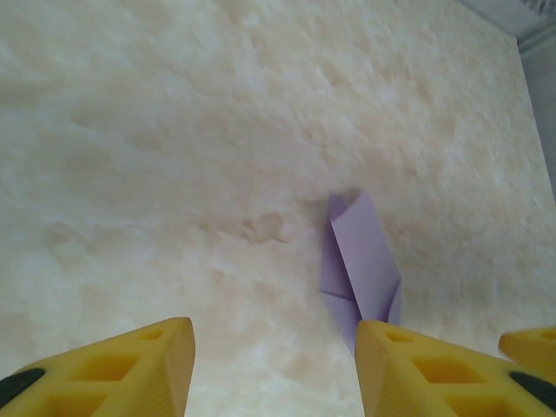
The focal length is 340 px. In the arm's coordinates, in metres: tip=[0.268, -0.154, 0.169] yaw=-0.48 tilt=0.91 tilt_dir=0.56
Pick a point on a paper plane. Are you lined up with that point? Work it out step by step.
Paper plane: at (360, 252)
Where the gripper would land if it went straight down: (143, 322)
Offset right in the picture ≈ 0.195 m
Offset up in the picture ≈ 0.064 m
Picture right, in the arm's axes = (cos(yaw), sin(yaw)) = (cos(-0.48), sin(-0.48)) = (0.887, -0.462)
Picture up, in the arm's axes = (-sin(yaw), cos(yaw)) = (0.462, 0.887)
Move = offset right × picture right + offset up × picture up = 0.195 × (0.887, -0.462) + 0.064 × (0.462, 0.887) = (0.203, -0.033) m
Target = tip + move = (0.268, -0.154) + (0.203, -0.033) = (0.471, -0.187) m
Length of the move = √(0.203² + (-0.033)²) = 0.206 m
Lined up (within 0.02 m)? 0.206 ≥ 0.02, so no
